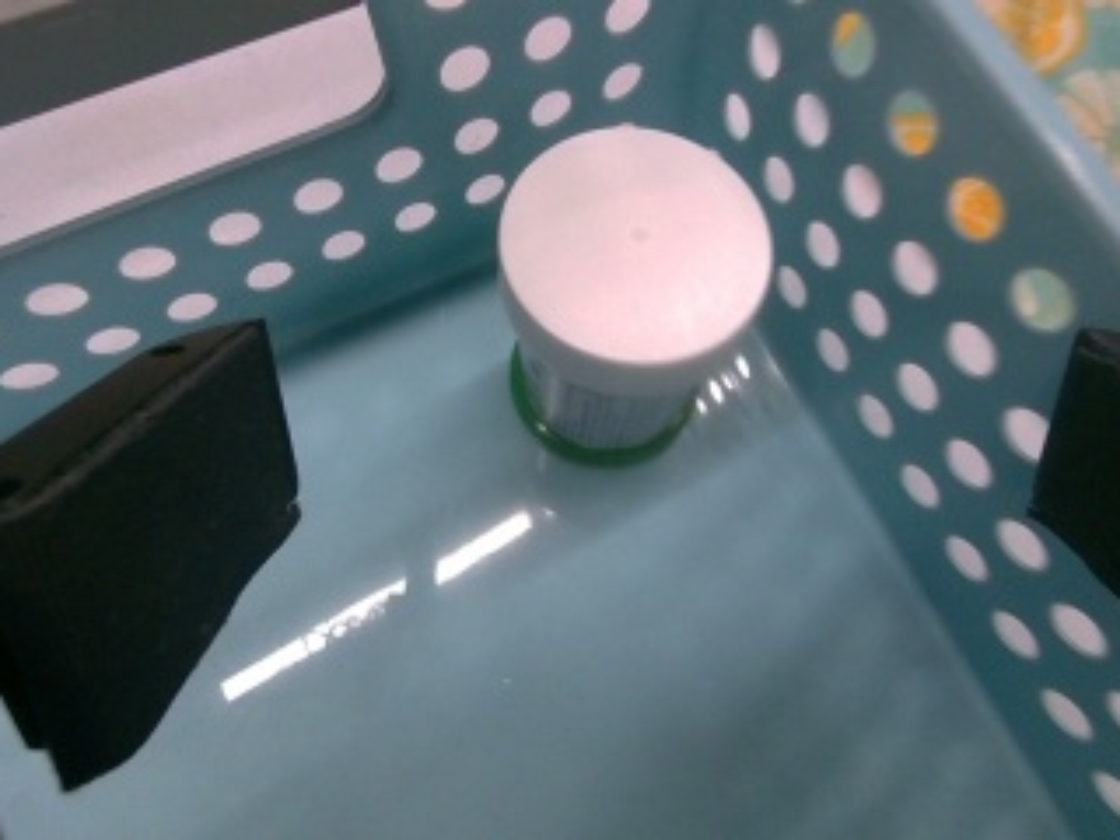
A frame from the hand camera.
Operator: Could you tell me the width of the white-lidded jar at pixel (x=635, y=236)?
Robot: 38 mm
